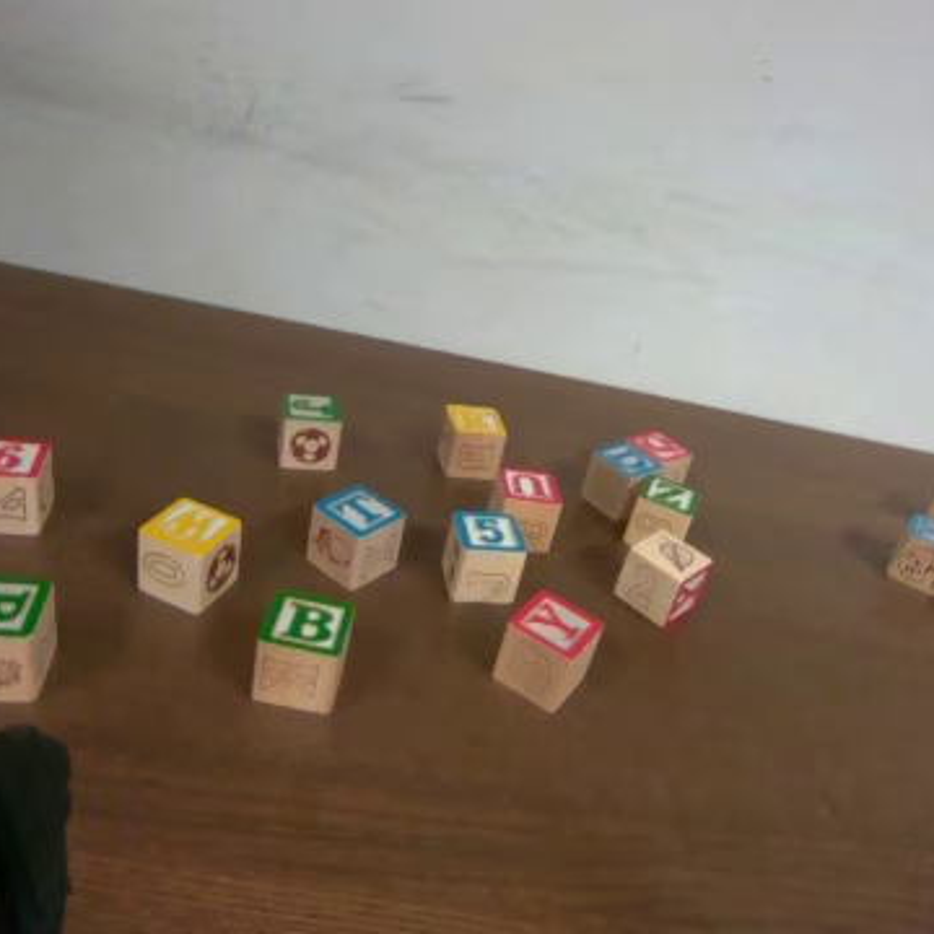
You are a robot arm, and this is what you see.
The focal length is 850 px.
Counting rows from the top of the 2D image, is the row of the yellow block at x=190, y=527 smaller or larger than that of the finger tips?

smaller

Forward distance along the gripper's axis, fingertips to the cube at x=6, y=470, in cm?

24.0 cm

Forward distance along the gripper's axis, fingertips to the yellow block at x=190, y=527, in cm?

22.5 cm

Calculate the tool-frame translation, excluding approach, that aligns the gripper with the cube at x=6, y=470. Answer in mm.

198 mm left, 81 mm down

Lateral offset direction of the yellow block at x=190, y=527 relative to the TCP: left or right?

left

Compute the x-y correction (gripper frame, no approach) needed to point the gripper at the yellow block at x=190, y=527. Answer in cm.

11.9 cm left, 9.9 cm down

